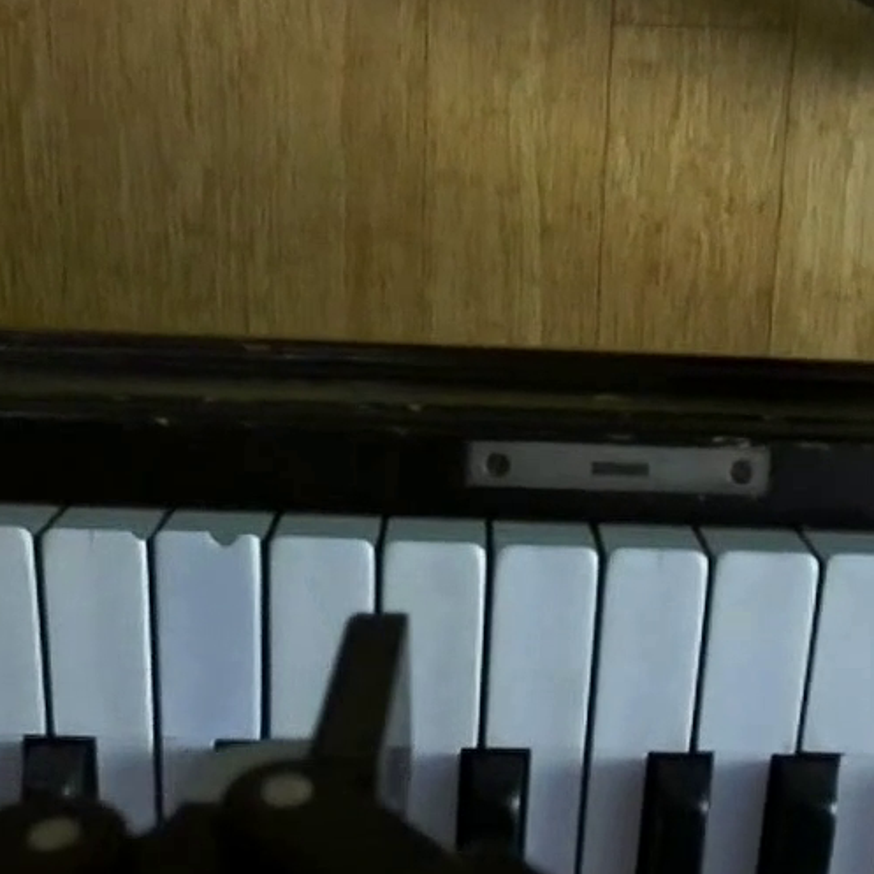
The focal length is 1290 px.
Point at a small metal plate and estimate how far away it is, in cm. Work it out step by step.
Location: (556, 466)
Opposite edges: (468, 466), (769, 471)
Size in pixels = √((769 − 468)² + (471 − 466)²) = 301 px
Real size ≈ 6.7 cm
Depth = focal length × real size / size in pixels = 1290 × 6.7 / 301 = 28.7 cm
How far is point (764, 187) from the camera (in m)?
0.955
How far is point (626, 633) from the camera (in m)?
0.276
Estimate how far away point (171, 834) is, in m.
0.118
